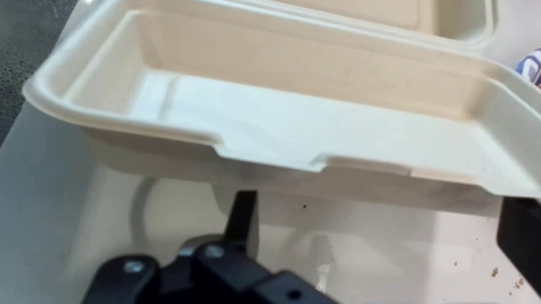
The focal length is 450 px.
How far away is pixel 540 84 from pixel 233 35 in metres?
0.240

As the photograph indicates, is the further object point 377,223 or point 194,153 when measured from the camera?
point 377,223

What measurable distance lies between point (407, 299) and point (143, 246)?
0.156m

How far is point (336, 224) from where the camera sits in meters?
0.269

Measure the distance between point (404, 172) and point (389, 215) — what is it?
0.140 m

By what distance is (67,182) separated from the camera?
0.809 ft

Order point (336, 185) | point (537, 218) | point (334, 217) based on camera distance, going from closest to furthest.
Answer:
point (537, 218) → point (336, 185) → point (334, 217)

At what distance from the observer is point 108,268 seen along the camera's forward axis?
0.353 feet

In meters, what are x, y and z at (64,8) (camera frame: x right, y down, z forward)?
(-0.540, -0.376, 1.219)

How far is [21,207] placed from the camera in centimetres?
23.9

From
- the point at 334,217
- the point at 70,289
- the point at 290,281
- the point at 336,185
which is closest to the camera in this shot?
the point at 290,281

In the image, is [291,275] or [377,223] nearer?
[291,275]

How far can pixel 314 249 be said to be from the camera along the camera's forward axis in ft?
0.857

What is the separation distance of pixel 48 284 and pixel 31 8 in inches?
46.31

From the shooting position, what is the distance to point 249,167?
0.147 metres

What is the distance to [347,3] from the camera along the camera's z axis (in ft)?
1.055

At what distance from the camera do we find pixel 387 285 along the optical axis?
0.865 ft

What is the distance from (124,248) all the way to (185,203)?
0.039 m

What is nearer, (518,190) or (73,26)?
(518,190)

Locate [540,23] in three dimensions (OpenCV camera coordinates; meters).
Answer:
(0.222, -0.106, 0.362)

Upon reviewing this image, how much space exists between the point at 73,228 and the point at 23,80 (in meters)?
1.045

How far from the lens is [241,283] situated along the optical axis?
9.7 centimetres

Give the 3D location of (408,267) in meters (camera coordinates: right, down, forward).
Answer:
(0.085, 0.071, 0.270)
